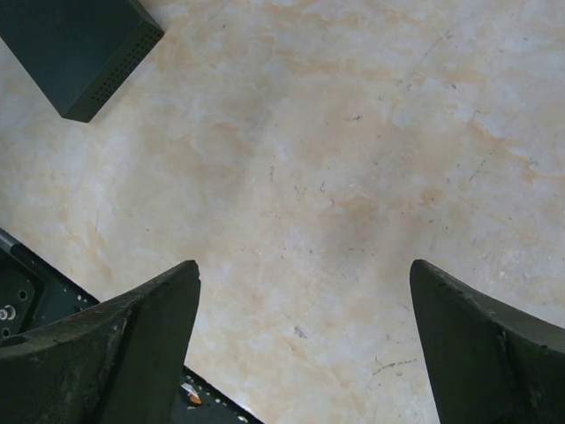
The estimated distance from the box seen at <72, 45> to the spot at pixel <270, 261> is 9 in.
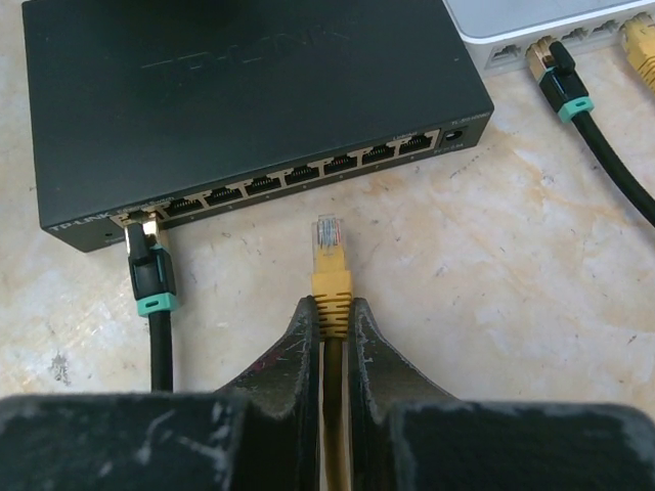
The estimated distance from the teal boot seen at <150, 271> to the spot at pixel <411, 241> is 4 in.
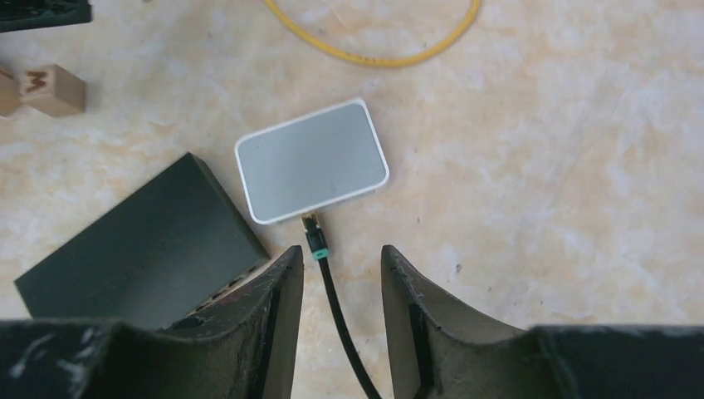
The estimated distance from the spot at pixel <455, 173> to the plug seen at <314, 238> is 5 in.
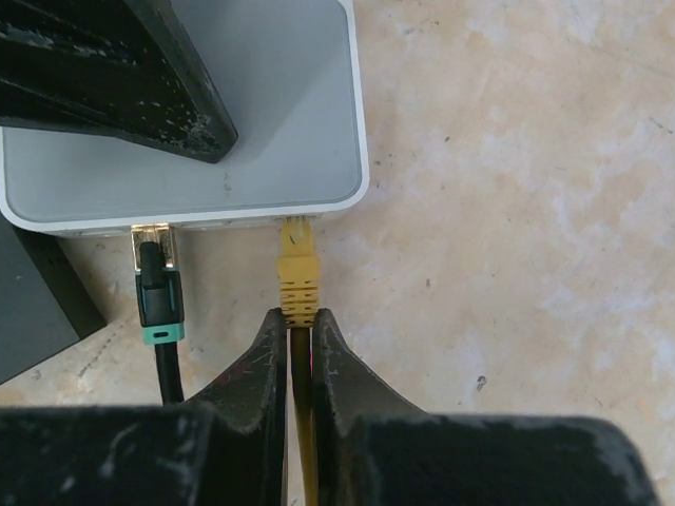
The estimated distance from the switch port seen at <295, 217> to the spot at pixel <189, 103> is 2 in.
